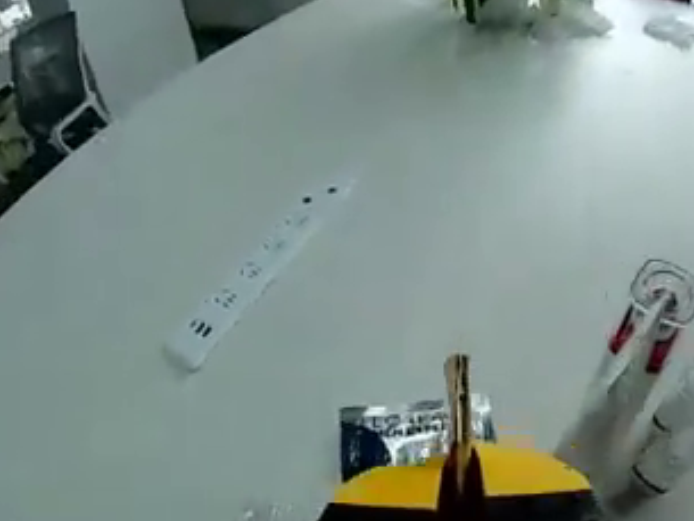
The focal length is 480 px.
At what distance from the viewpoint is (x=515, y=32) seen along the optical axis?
2.807ft

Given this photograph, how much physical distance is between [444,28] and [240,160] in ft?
1.82

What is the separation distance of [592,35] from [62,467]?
3.652 ft

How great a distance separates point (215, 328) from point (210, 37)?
11.616ft

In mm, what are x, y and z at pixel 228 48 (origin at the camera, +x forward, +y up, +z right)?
(1055, 496, -301)

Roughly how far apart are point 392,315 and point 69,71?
181.7 cm

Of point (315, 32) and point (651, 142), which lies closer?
point (651, 142)

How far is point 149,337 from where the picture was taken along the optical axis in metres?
0.47

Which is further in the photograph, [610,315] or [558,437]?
[610,315]

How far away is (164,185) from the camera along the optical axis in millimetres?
668

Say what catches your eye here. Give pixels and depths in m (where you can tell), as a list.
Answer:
- round white table (449, 139): 0.615 m
- red collar (635, 360)
- small white bottle (676, 437): 0.204 m
- white power strip (255, 280): 0.503 m

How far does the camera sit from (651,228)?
44.2cm

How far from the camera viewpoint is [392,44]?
89.2 centimetres

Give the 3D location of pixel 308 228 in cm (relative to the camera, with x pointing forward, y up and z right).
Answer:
(54.4, 3.6, -4.4)

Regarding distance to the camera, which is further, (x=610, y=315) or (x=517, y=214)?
(x=517, y=214)

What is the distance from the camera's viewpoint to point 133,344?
1.551 ft

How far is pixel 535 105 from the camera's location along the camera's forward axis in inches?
25.40

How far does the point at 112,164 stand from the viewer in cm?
75.5
